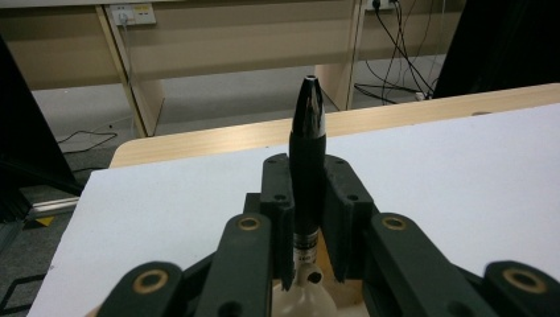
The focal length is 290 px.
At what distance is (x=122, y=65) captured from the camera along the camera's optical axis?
1427 mm

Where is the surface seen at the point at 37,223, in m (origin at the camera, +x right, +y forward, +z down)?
(-1.029, 1.213, 0.282)

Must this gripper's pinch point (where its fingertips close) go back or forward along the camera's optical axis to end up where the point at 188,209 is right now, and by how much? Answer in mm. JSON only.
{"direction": "forward", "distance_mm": 159}

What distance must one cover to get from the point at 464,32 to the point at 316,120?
58.62 inches

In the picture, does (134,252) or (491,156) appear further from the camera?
(491,156)

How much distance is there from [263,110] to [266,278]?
1.90m

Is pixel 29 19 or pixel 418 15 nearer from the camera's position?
pixel 29 19

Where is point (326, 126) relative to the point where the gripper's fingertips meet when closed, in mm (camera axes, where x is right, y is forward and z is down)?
(62, 318, -55)

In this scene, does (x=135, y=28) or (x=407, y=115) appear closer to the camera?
(x=407, y=115)

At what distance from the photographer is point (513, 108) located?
1.533 feet

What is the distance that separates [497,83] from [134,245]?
153.6 cm

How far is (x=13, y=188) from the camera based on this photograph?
1142 mm

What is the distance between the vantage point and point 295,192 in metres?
0.10

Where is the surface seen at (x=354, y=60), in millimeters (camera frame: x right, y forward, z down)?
(433, 1616, -556)

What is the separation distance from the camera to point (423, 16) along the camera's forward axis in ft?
4.98

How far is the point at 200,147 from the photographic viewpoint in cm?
39.2

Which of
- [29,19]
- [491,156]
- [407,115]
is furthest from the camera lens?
[29,19]

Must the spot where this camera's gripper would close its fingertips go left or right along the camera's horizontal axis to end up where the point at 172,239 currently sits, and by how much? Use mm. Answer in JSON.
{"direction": "left", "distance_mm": 100}

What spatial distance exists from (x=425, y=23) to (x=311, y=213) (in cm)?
180.2

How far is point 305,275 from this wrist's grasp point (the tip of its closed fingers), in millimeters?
43

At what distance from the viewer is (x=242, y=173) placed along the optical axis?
31.3 cm

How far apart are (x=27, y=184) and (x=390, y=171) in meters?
1.43

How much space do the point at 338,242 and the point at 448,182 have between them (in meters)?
0.27

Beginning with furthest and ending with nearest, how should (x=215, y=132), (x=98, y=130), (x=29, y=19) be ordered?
(x=98, y=130) → (x=29, y=19) → (x=215, y=132)

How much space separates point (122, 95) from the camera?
2.23 metres

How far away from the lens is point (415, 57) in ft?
5.79

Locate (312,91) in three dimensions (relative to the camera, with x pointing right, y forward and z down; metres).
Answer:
(0.011, 0.088, -0.021)
